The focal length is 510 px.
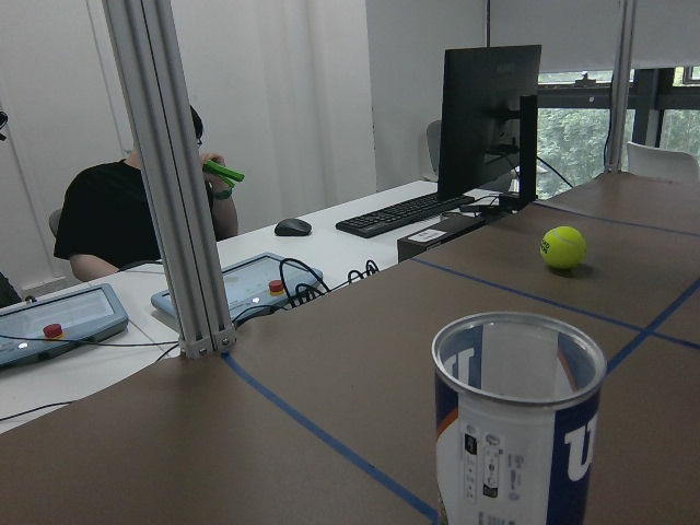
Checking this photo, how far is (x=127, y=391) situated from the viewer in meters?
0.597

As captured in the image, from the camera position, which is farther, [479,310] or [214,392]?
[479,310]

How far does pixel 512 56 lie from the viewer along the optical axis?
1232 mm

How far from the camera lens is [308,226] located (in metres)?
1.435

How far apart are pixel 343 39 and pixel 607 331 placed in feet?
7.086

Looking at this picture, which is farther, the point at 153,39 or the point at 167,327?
the point at 167,327

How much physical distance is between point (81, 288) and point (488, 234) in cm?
92.6

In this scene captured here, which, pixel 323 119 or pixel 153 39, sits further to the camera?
pixel 323 119

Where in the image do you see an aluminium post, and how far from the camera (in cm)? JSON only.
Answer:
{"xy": [164, 176], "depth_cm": 57.3}

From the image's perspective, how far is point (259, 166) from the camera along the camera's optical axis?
9.337 feet

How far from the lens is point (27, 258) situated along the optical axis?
2.217m

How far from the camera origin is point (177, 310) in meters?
0.620

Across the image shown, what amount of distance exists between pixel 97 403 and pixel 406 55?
92.43 inches

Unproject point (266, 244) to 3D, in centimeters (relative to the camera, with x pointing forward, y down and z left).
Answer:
(137.0, -5.5, 22.6)

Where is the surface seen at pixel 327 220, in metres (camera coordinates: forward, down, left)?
(1.531, -0.134, 0.068)

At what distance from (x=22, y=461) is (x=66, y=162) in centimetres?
206.0

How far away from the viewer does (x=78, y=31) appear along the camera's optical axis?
7.025 feet

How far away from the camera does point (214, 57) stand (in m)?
2.542
